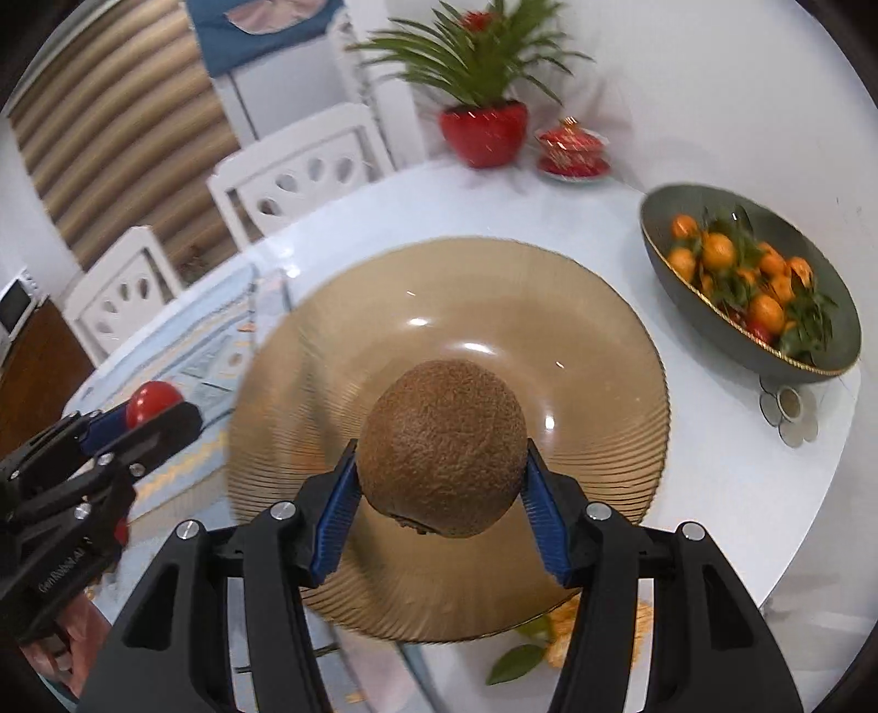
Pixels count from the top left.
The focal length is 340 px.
Q1. Seen from the camera, in which direction would pushing the large orange seen at x=718, y=251 sideways first bring it nearer to the kiwi: left or right?
A1. Left.

Q2. Which side of the frame should the arm head for if it wants to touch the large orange seen at x=718, y=251: left or right?
A2. Right.

